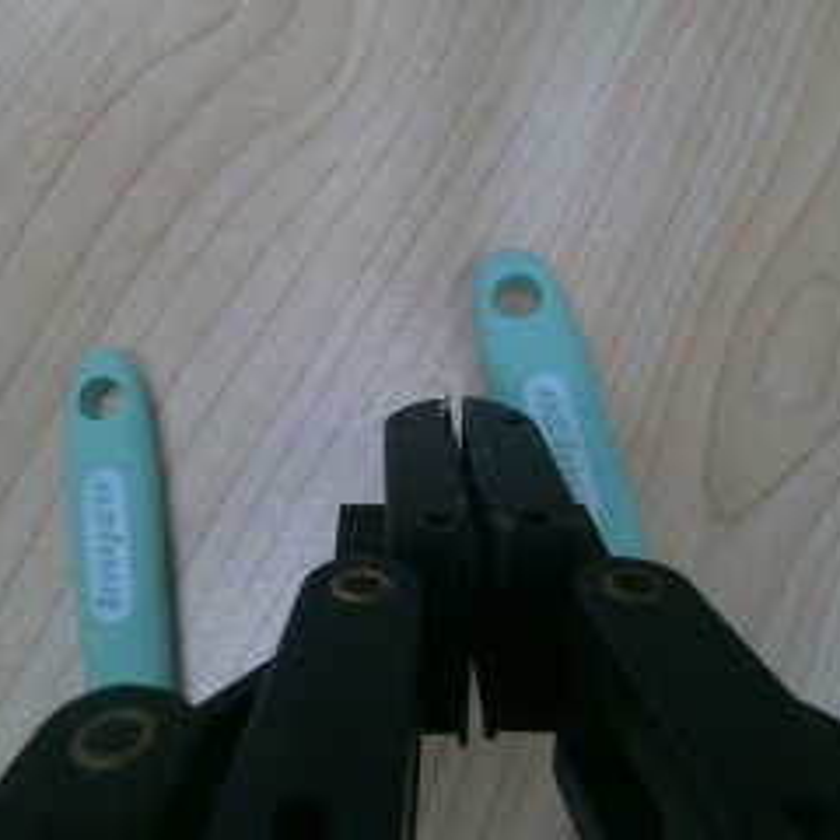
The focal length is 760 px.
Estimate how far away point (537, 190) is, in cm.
13.1
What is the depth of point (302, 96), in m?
0.139
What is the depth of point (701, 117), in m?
0.131
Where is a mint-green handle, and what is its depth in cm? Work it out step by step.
Pixel: (120, 561)
Edge pixels: (70, 523), (161, 517)
Size in pixels = √((161 − 70)² + (523 − 517)²) = 91 px
Physical size ≈ 1.4 cm
Distance from the camera = focal length × physical size / size in pixels = 760 × 1.4 / 91 = 11.7 cm
